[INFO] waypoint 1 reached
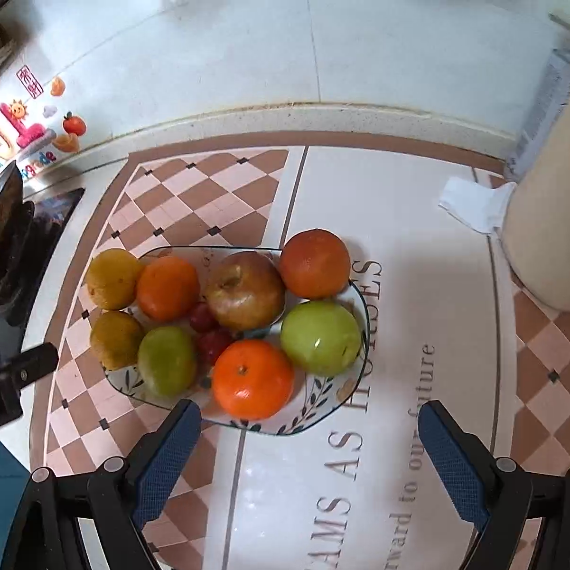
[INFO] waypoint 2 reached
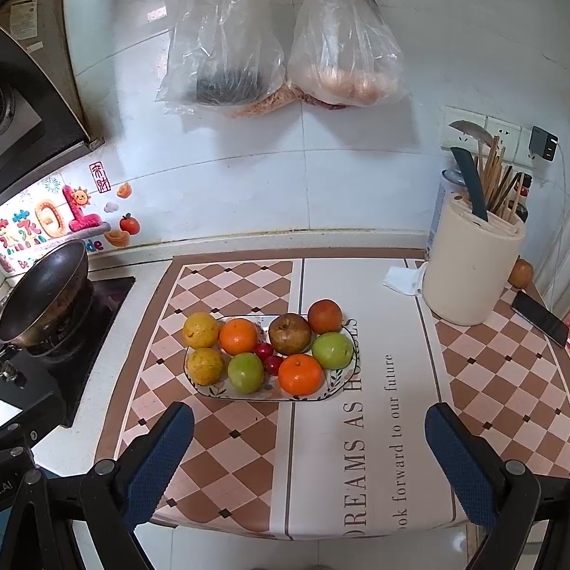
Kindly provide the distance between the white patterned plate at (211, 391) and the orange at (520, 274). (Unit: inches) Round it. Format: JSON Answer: {"value_in": 26}
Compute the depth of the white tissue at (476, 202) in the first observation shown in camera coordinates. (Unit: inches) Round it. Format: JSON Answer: {"value_in": 11}
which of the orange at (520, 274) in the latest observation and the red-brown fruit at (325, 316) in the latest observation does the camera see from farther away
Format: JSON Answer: {"value": "orange"}
